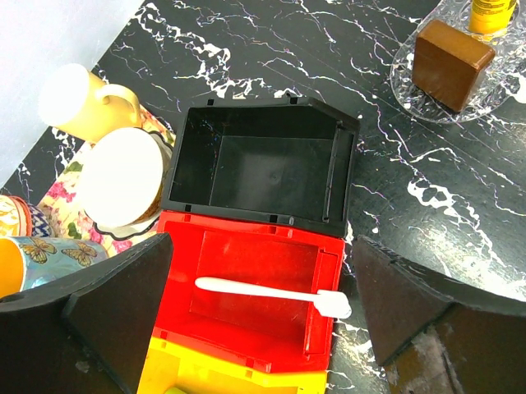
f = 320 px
What's the distance from the claw tips to the black bin near (x=255, y=160), in cm? No need to be exact. Tell me briefly. -> approx 24 centimetres
How far do the fingertips need to slide left or right to match up with the yellow bin near (x=173, y=365), in cm? No need to be exact. Tell me briefly. -> 10 centimetres to the left, roughly.
